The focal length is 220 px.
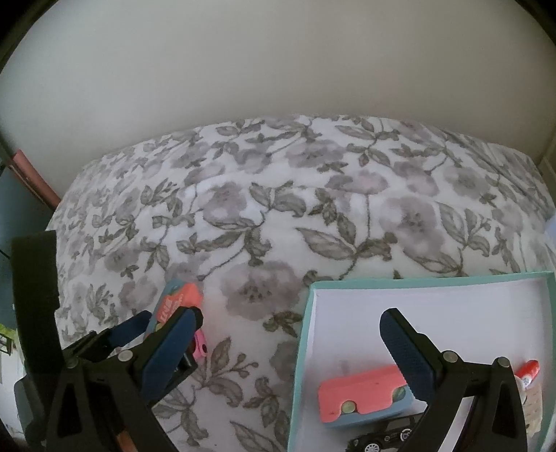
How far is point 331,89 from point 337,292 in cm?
33.5

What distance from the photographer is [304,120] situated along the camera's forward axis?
0.34 meters

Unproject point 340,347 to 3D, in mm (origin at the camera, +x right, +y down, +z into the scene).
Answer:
(50, 97, 155)

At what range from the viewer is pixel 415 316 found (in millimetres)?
152

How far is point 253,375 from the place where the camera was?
0.16m

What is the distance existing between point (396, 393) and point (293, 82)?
0.44 metres

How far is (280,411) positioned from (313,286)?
112 mm

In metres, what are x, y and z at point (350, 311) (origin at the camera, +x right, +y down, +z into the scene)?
(0.060, 0.071, 0.169)

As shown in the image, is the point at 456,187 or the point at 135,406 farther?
the point at 456,187

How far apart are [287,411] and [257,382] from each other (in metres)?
0.04

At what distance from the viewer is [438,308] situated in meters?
0.15

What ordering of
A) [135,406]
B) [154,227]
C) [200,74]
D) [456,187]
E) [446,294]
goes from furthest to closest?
[200,74] → [154,227] → [456,187] → [446,294] → [135,406]

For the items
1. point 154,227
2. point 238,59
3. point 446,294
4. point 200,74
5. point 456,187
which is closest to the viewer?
point 446,294

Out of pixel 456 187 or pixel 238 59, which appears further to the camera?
pixel 238 59

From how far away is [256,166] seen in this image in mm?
295

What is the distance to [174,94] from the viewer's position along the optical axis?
38.2cm

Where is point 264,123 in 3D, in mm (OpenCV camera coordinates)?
(-23, -176, 355)

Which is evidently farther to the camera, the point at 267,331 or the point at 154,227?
the point at 154,227

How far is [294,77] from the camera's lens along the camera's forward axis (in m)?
0.33

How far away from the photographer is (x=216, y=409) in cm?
14.3

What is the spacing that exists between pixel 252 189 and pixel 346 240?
0.399ft

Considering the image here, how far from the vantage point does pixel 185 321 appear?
3.55 inches

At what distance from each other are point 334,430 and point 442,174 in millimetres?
308
